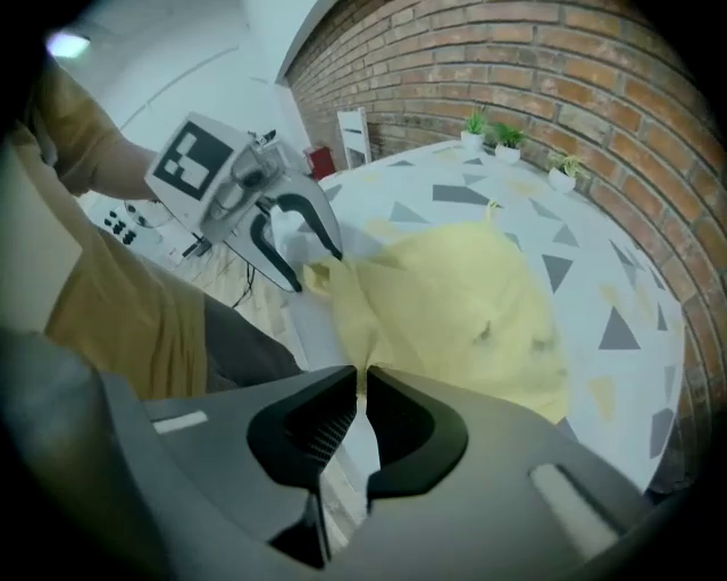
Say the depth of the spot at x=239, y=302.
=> That's 1.220 m.
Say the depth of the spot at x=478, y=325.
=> That's 0.133 m.
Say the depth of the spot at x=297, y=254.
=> That's 0.236 m.
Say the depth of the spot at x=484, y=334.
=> That's 0.129 m.
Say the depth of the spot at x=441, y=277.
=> That's 0.169 m.
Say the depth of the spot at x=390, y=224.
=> That's 0.233 m.
